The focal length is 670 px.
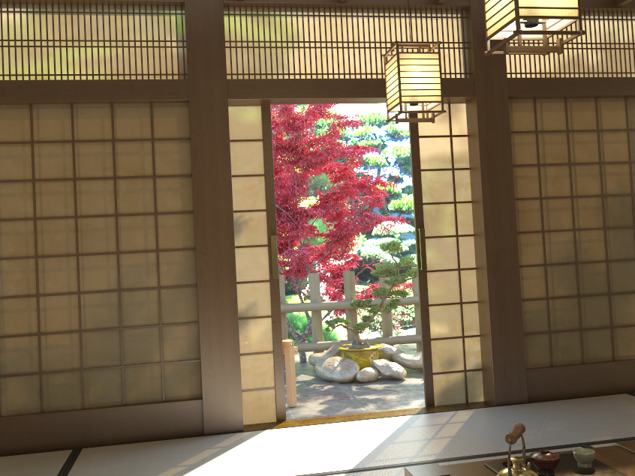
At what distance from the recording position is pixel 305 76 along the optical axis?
4671mm

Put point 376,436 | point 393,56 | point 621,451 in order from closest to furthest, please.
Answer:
point 621,451 < point 393,56 < point 376,436

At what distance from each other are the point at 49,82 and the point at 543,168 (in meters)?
3.53

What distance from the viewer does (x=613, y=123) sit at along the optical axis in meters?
5.11

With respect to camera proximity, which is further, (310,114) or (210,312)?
(310,114)

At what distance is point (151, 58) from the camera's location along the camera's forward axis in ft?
14.7

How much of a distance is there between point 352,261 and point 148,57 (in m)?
4.84

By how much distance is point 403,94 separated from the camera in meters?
3.19

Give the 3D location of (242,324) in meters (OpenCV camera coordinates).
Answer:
(-0.53, 0.61, 4.65)

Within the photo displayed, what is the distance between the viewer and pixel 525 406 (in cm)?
470

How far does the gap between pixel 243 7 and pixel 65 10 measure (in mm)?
1182

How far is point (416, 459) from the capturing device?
12.1ft

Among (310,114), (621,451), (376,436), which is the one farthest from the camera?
(310,114)

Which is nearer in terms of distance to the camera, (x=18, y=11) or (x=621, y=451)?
(x=621, y=451)

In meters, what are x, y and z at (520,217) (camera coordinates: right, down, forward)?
(1.51, -0.15, 4.95)

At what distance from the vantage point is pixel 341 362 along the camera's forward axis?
6.54 meters

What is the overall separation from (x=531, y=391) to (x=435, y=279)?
106 cm

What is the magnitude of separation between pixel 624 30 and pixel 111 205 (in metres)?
4.07

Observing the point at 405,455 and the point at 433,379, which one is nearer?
the point at 405,455

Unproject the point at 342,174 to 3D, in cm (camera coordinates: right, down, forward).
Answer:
(31, -79, 827)

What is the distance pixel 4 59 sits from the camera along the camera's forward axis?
4299 millimetres

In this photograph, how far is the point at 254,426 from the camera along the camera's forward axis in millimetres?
4576

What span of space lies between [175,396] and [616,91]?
3.91 meters
